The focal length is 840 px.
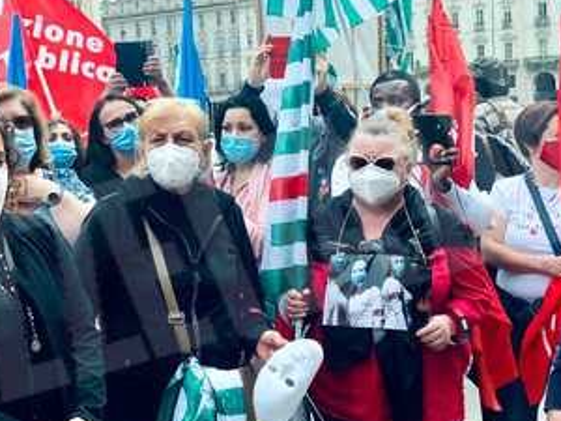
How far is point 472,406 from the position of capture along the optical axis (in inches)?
233

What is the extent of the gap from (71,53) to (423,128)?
2681 millimetres

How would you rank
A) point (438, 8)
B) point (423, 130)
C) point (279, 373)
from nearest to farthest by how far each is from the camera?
point (279, 373)
point (423, 130)
point (438, 8)

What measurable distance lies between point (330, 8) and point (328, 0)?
0.03 m

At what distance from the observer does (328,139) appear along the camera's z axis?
210 inches

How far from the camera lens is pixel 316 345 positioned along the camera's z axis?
2910mm

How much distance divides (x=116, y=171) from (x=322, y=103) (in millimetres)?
1500

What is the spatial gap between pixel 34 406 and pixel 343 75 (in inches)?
173

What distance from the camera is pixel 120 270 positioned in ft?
10.0

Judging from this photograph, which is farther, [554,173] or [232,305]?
[554,173]

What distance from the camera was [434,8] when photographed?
6.14 metres

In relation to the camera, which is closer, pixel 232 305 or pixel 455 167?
pixel 232 305

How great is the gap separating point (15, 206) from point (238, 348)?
1.19m

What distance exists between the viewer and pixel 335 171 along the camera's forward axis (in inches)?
155

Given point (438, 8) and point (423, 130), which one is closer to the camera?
point (423, 130)

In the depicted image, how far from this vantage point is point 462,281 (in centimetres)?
335

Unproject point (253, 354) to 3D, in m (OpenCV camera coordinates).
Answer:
(-0.10, 0.56, 3.30)

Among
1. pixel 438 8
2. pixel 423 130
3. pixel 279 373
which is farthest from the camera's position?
pixel 438 8

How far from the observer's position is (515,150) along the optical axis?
523cm

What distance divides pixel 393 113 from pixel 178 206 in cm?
114

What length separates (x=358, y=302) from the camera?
3.20 metres

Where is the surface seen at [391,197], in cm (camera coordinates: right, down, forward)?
(45, -5, 336)

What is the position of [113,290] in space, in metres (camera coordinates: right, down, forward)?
(-0.60, 0.29, 3.08)
